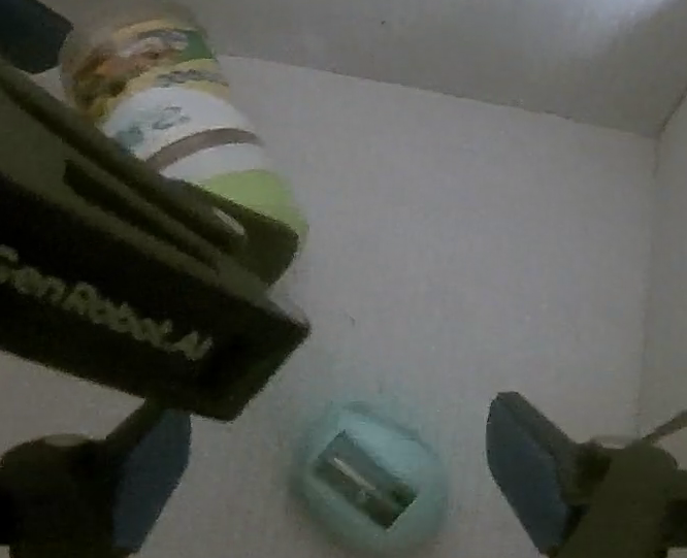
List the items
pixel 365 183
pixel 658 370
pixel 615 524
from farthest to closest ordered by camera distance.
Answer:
1. pixel 365 183
2. pixel 658 370
3. pixel 615 524

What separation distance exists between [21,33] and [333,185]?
0.098 m

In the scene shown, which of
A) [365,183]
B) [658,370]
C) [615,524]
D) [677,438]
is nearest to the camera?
[615,524]

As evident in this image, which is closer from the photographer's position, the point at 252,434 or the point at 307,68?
the point at 252,434

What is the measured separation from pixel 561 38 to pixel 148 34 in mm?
113

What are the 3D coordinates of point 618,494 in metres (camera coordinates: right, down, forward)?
(0.032, 0.026, 0.084)

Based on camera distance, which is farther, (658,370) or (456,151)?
(456,151)

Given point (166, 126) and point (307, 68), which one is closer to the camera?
point (166, 126)

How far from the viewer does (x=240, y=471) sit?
0.190 metres

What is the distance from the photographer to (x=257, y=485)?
0.188 metres

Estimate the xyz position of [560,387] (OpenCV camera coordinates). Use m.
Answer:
(0.058, 0.030, 0.200)

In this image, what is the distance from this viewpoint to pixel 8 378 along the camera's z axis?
7.74 inches

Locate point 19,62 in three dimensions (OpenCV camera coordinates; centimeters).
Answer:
(-8.9, -5.8, 19.1)

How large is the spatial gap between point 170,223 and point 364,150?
0.446 feet

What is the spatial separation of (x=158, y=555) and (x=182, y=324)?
0.368ft

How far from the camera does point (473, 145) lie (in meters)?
0.226

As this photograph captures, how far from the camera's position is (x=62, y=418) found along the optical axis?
0.635ft

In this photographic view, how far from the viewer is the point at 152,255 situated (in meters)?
0.085

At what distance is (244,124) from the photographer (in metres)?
0.188

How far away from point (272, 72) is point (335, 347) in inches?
3.55

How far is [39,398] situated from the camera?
19.5cm

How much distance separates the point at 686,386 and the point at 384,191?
0.101 metres

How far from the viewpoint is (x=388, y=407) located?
7.76 inches
